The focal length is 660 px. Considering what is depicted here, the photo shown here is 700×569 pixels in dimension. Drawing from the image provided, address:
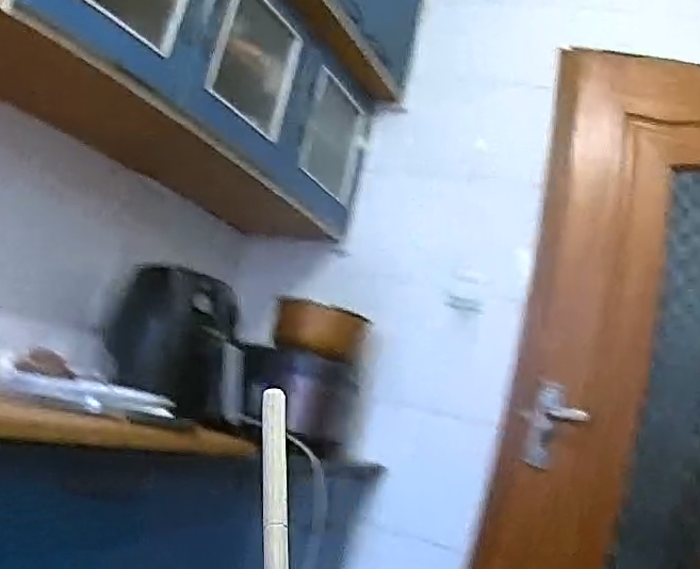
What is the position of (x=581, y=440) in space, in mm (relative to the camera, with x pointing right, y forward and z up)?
(492, 1303, -307)

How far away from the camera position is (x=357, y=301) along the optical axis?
1.675 meters

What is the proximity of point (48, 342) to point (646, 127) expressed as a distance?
1422 millimetres

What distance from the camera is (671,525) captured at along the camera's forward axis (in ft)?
3.983

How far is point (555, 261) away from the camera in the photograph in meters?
1.418

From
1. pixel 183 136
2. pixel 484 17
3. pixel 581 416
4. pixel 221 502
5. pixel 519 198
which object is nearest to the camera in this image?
pixel 221 502

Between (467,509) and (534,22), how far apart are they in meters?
1.310

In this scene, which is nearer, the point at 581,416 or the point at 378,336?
the point at 581,416

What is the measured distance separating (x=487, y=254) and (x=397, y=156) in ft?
1.222

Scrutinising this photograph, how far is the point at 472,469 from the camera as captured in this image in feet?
4.763

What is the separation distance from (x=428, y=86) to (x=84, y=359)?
3.754ft

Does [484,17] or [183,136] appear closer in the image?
[183,136]

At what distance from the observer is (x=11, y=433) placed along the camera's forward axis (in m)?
0.560

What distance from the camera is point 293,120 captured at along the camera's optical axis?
1422 mm

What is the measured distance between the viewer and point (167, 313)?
115.1 cm

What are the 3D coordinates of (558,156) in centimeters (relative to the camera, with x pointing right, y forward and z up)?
(50.0, 152.2, 32.6)

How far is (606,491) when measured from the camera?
4.140 feet

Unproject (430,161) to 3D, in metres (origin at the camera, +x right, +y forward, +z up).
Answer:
(0.212, 1.706, 0.327)

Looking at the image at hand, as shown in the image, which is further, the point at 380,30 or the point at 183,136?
the point at 380,30

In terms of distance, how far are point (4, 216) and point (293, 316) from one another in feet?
2.161

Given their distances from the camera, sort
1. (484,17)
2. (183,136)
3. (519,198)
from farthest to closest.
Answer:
1. (484,17)
2. (519,198)
3. (183,136)

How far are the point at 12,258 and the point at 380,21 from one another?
1043 millimetres

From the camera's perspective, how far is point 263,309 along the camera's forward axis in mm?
1771
